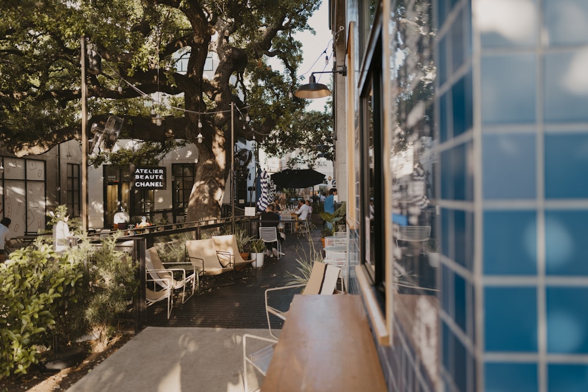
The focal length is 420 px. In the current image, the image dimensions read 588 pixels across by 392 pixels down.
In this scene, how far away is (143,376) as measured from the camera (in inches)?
169

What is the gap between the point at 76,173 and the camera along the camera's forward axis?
68.2ft

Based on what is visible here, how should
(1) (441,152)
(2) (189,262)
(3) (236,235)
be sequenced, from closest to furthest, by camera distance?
(1) (441,152) → (2) (189,262) → (3) (236,235)

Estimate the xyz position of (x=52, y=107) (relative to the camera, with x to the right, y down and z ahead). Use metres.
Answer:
(-8.32, -3.04, 14.45)

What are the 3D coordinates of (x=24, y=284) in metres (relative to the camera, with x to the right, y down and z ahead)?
(-2.80, 0.92, 4.37)

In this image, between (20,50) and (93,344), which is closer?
(93,344)

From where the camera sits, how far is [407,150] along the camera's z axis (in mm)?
1746

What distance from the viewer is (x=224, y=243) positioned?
9.45 m

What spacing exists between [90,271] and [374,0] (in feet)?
16.4

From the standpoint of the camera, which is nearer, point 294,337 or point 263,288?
point 294,337

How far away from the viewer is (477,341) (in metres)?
0.77

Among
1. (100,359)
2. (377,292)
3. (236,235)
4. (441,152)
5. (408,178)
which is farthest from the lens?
(236,235)

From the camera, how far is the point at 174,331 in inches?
229

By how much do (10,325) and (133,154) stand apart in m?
17.0

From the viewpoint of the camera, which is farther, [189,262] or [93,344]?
[189,262]

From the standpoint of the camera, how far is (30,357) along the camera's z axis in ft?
13.4

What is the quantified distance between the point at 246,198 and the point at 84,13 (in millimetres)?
20833

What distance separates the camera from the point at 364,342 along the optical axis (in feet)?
8.44

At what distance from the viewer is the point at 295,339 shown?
8.62ft

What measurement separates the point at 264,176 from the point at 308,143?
11.4m

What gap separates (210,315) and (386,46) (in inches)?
229

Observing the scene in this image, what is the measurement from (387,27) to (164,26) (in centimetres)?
1154

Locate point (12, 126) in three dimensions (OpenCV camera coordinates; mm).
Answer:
(-8886, -2205, 13219)
